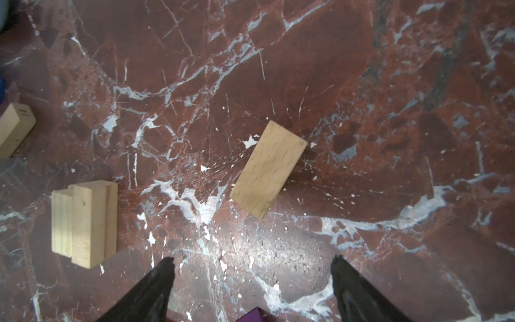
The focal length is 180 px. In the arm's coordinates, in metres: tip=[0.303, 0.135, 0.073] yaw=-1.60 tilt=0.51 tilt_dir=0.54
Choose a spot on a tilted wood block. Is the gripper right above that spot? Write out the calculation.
Tilted wood block: pixel (269, 168)
Going straight down, the gripper lands at: (270, 220)
Error right in the image ≈ 0.004 m
Error up in the image ≈ 0.044 m
Image right, in the arm's axes = (cos(yaw), sin(yaw)) = (cos(-1.60), sin(-1.60)) = (-0.029, -1.000)
Image up, in the arm's axes = (-sin(yaw), cos(yaw)) = (1.000, -0.029)
Move = error right × image right + error up × image up = 0.004 × (-0.029, -1.000) + 0.044 × (1.000, -0.029) = (0.044, -0.005) m
New position = tip + move = (0.303, 0.135) + (0.044, -0.005) = (0.347, 0.130) m
Distance to move = √(0.044² + (-0.005)²) = 0.044 m
Lined up (within 0.02 m)? 0.044 ≥ 0.02, so no
